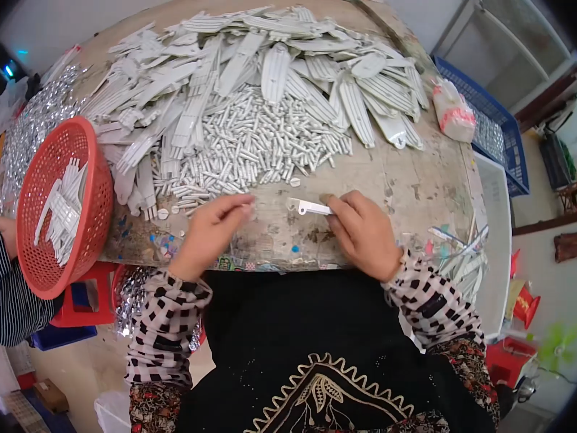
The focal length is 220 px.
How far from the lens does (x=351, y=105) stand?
1.331ft

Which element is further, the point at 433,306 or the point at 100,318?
the point at 100,318

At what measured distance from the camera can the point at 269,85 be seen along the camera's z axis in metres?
0.375

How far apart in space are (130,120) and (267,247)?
0.357m

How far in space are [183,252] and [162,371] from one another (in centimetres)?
18.1

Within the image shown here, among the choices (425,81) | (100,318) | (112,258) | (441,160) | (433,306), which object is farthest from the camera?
(100,318)

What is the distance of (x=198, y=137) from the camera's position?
352mm

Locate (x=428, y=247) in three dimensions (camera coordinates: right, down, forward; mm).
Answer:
(283, 61, 380)

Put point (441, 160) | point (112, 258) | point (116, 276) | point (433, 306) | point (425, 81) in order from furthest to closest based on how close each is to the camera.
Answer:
point (116, 276) > point (425, 81) > point (441, 160) > point (112, 258) > point (433, 306)

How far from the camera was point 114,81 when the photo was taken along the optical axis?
41.2cm

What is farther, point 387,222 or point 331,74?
point 331,74

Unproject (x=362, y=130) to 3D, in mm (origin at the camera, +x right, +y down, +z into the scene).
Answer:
(150, -175, 409)

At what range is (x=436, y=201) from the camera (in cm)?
40.1

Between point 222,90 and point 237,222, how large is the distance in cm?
27.8

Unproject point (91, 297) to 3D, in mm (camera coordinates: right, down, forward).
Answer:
(-1350, 560, 992)

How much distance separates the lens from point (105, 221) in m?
0.319

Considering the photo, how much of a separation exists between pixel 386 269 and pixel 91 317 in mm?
1936

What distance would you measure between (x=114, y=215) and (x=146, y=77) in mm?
318

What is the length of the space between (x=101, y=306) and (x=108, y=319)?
5.73 inches

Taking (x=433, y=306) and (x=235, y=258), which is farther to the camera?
(x=235, y=258)

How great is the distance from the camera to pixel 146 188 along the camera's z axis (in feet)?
1.235

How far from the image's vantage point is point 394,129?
1.338ft

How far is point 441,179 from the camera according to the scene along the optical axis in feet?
1.358
